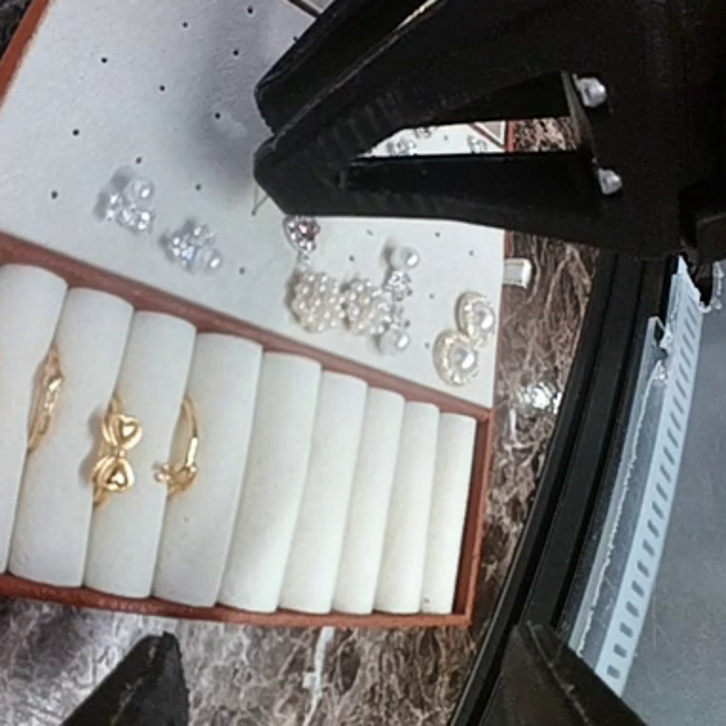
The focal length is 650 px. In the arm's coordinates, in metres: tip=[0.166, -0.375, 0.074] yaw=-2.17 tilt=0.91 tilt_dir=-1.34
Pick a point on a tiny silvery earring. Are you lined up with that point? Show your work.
Tiny silvery earring: pixel (124, 203)
Going straight down, the gripper lands at: (348, 664)
Gap right in the image ≈ -0.025 m
Gap up in the image ≈ 0.081 m
Image right, in the arm's axes = (cos(yaw), sin(yaw)) = (cos(-2.17), sin(-2.17)) = (-0.564, -0.826)
Image up, in the arm's axes = (-sin(yaw), cos(yaw)) = (0.826, -0.564)
Move = gap right × image right + gap up × image up = -0.025 × (-0.564, -0.826) + 0.081 × (0.826, -0.564) = (0.081, -0.025) m
Goal = tip + move = (0.166, -0.375) + (0.081, -0.025) = (0.247, -0.400) m
Length of the move = √(0.081² + (-0.025)²) = 0.085 m
Lined up (within 0.02 m)? 0.085 ≥ 0.02, so no
